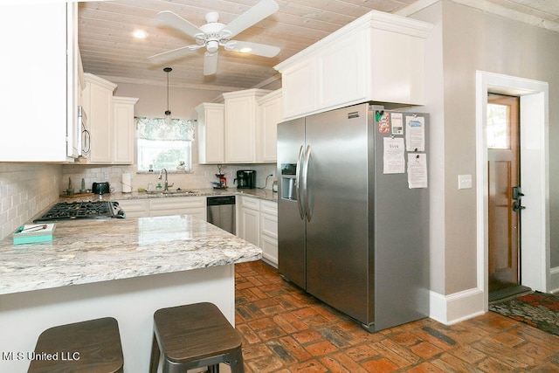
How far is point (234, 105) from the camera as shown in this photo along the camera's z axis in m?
4.97

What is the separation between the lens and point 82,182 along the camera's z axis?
468 centimetres

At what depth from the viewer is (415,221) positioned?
263 cm

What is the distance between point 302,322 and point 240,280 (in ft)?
3.86

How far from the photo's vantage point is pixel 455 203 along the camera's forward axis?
8.72 feet

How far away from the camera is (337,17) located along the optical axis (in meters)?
3.10

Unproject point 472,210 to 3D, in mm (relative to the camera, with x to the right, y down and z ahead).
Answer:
(1545, 188, 2756)

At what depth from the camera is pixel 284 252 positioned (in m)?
3.52

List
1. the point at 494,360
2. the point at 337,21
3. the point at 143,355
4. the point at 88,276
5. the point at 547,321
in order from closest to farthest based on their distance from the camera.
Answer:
the point at 88,276 < the point at 143,355 < the point at 494,360 < the point at 547,321 < the point at 337,21

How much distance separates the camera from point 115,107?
14.9 feet

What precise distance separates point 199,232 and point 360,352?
52.1 inches

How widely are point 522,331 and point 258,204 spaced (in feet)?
9.41

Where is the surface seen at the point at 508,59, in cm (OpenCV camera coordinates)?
(194, -107, 292)

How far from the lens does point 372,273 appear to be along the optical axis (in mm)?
2451

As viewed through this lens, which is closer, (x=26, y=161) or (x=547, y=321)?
(x=26, y=161)

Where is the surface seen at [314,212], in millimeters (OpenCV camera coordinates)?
(304, 225, 2969)

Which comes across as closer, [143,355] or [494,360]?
[143,355]

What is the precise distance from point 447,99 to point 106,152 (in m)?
3.90

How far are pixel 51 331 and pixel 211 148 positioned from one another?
408cm

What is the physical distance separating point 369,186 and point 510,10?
6.67 ft

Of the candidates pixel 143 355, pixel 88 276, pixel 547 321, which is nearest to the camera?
pixel 88 276

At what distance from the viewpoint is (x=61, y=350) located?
113 centimetres
